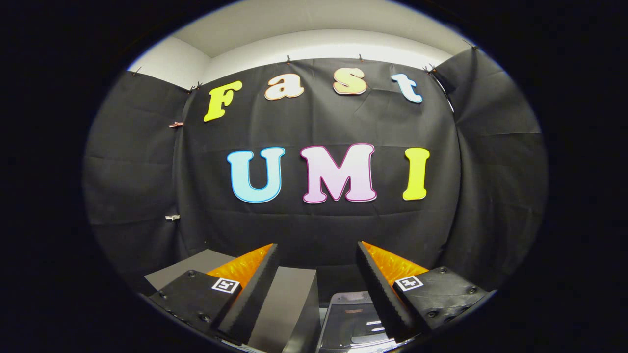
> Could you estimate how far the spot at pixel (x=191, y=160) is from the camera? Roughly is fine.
About 808 millimetres
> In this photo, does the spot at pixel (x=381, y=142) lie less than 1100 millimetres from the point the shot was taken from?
Yes
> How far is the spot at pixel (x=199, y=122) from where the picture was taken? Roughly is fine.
About 798 millimetres
